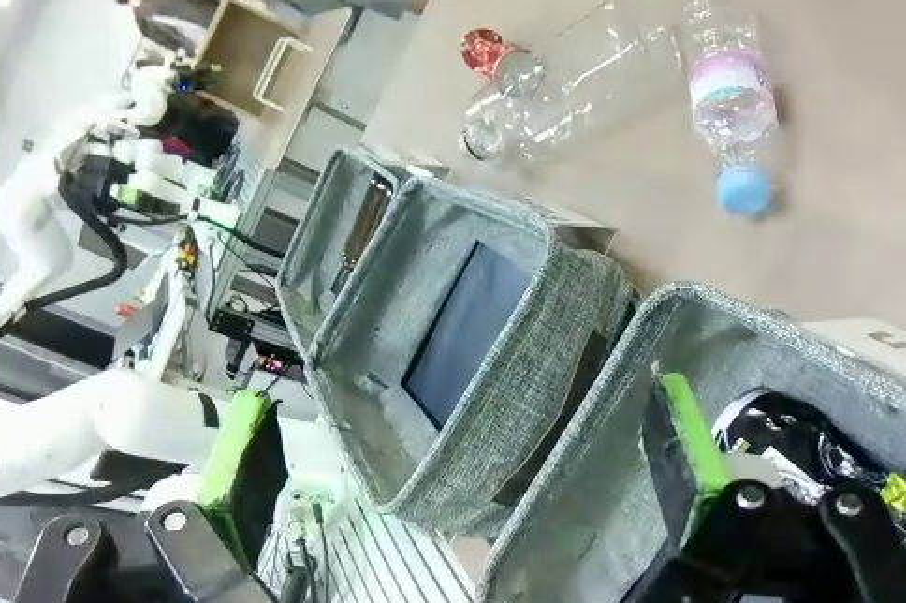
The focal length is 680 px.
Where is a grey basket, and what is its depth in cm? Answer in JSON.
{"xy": [431, 476], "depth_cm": 40.0}
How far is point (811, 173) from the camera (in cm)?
36.9
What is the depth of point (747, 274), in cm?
38.5
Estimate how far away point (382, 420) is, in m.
0.590
